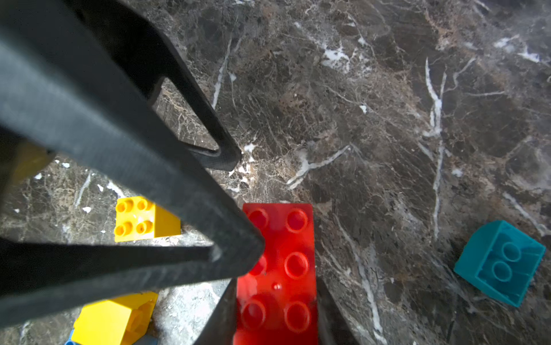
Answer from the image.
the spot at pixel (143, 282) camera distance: 5.0 cm
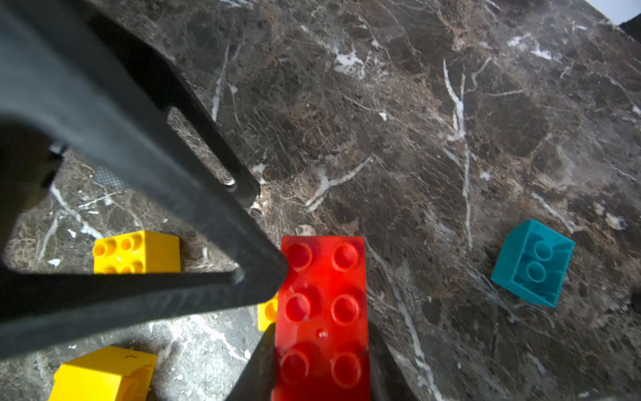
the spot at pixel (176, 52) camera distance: 21.9 cm
